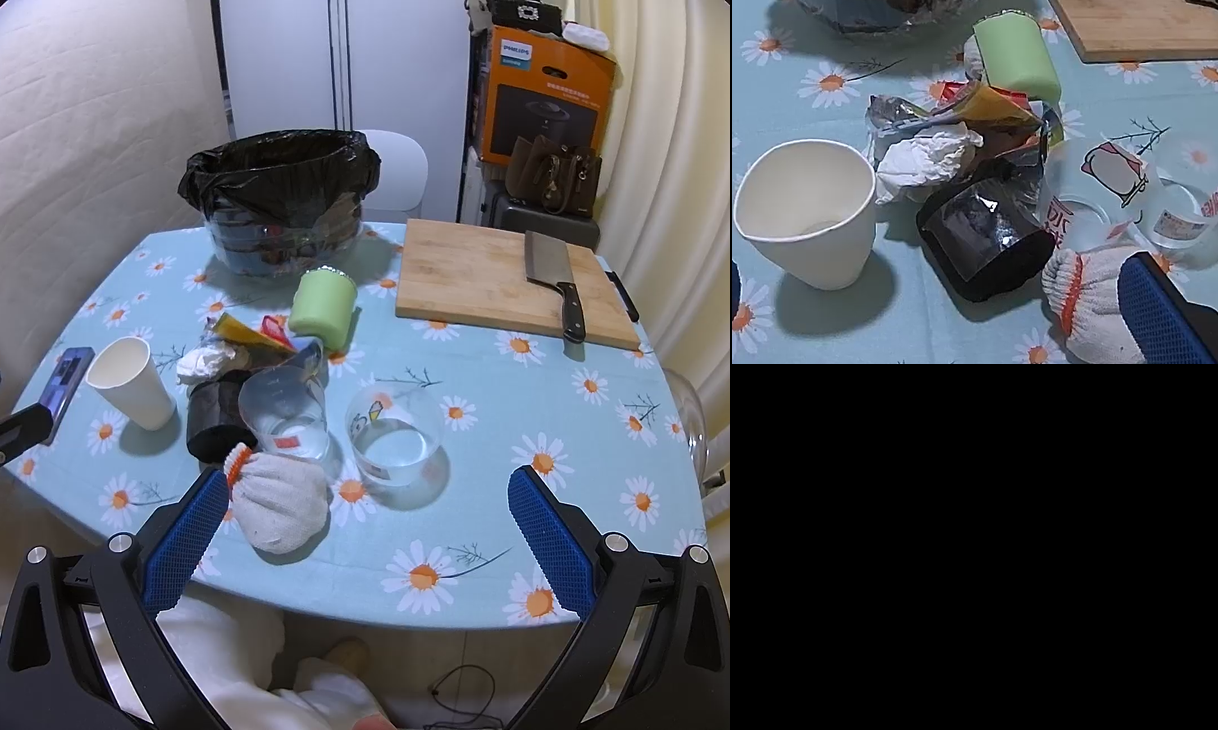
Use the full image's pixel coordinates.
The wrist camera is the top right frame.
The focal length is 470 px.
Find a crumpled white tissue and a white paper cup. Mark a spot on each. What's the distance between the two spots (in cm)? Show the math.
Crumpled white tissue: pixel (923, 159), depth: about 30.8 cm
White paper cup: pixel (807, 213), depth: about 28.7 cm
Offset across the image: about 8.1 cm
Depth offset = 30.8 - 28.7 = 2.1 cm
Straight-line distance = sqrt(offset across the image^2 + depth offset^2) = sqrt(8.1^2 + 2.1^2) = 8.4 cm
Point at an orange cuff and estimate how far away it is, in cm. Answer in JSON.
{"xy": [1070, 299], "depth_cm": 25.1}
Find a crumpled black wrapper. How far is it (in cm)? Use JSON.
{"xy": [984, 235], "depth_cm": 27.3}
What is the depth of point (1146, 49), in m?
0.455
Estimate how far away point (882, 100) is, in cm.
35.9
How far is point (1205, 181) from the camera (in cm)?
35.9
